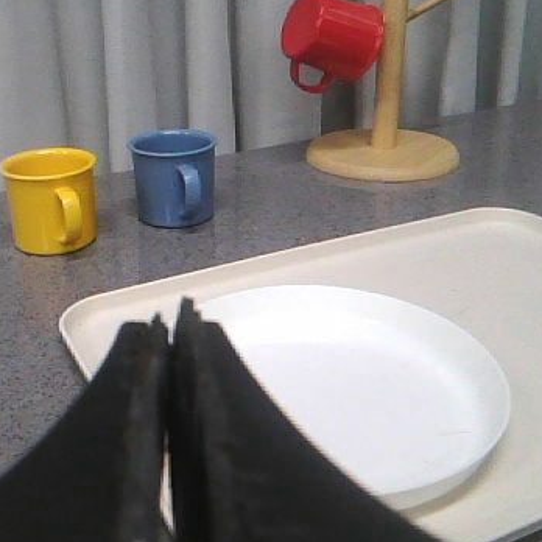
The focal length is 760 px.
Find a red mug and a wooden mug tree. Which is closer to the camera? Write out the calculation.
Red mug: at (334, 35), depth ≈ 69.0 cm
Wooden mug tree: at (388, 154), depth ≈ 77.1 cm
Depths: 69.0 < 77.1
Answer: red mug
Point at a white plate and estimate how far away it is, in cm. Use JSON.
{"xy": [399, 396], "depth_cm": 40.1}
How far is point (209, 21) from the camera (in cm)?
78.1
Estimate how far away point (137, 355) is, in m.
0.107
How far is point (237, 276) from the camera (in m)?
0.539
